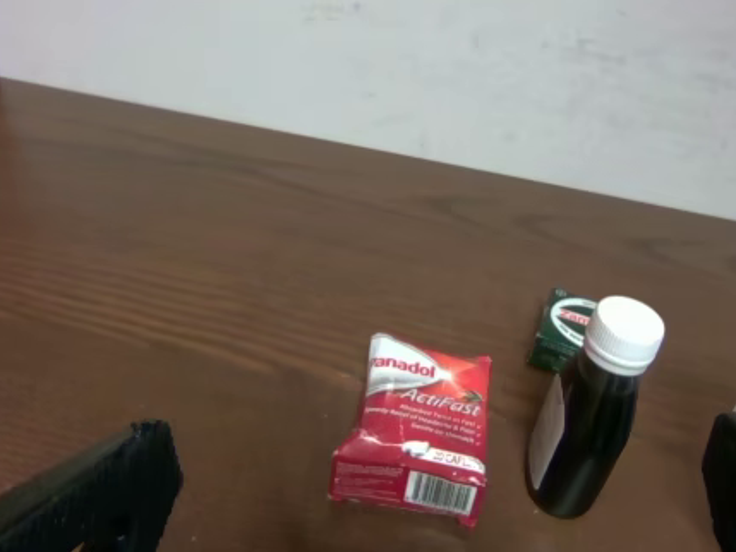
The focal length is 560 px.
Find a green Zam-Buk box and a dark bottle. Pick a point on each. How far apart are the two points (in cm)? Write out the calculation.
Green Zam-Buk box: at (567, 314), depth: about 37.1 cm
Dark bottle: at (585, 417), depth: about 24.0 cm
Gap in the image plane: about 3.8 cm
Depth gap = 37.1 - 24.0 = 13.1 cm
Distance = sqrt(gap in the image plane^2 + depth gap^2) = sqrt(3.8^2 + 13.1^2) = 13.6 cm
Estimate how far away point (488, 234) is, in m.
0.505
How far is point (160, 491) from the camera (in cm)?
9.0
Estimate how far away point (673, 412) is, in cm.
35.0
